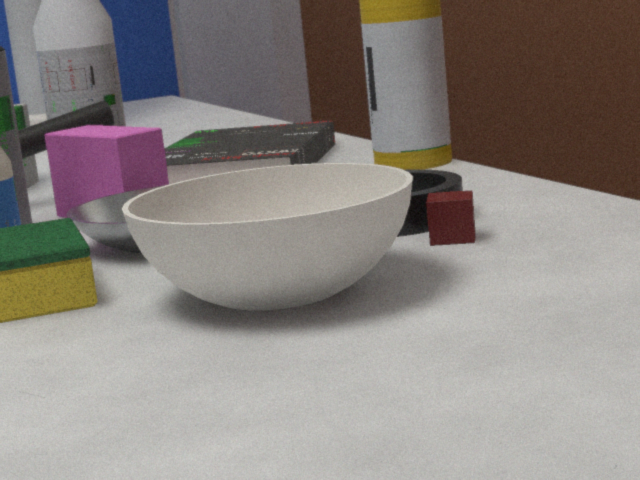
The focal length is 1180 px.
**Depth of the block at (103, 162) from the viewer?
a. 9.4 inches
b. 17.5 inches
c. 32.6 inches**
c

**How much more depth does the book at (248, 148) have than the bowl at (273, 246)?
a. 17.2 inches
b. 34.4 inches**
a

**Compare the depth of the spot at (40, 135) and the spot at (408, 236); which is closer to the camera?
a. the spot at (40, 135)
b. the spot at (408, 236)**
b

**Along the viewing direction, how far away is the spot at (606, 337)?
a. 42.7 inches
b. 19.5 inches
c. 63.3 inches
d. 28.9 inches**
b

